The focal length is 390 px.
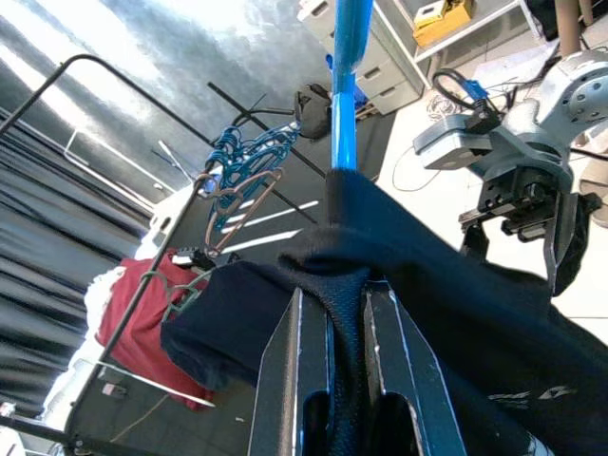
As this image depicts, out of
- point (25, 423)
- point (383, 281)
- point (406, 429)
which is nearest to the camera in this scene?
point (406, 429)

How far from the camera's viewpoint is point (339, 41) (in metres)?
0.12

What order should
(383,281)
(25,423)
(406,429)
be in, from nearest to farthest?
(406,429), (383,281), (25,423)

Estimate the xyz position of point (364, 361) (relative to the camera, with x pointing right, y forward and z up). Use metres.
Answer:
(0.012, 0.076, -0.027)

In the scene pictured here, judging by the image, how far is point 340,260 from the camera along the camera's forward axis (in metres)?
0.09

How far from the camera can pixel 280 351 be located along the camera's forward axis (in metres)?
0.07

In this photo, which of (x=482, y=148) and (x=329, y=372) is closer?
(x=329, y=372)

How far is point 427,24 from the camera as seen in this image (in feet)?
5.62

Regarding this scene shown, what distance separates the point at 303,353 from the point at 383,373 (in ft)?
0.05

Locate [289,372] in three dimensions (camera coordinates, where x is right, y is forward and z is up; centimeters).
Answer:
(-0.3, 6.8, -2.6)

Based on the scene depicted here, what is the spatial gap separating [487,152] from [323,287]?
277mm

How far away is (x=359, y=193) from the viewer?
10.7 centimetres

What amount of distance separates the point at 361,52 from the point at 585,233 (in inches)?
9.68

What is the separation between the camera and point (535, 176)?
0.32 meters

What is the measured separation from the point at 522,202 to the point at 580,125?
0.11 m

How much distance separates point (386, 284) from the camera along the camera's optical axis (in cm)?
8.8

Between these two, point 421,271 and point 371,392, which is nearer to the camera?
point 371,392

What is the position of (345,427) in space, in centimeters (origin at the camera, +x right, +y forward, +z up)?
(0.7, 7.0, -3.7)

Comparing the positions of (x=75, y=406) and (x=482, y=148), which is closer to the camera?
(x=482, y=148)

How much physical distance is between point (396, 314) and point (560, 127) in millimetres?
362

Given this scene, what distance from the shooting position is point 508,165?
332mm

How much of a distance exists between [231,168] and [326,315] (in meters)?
1.11

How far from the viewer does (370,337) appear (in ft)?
0.24
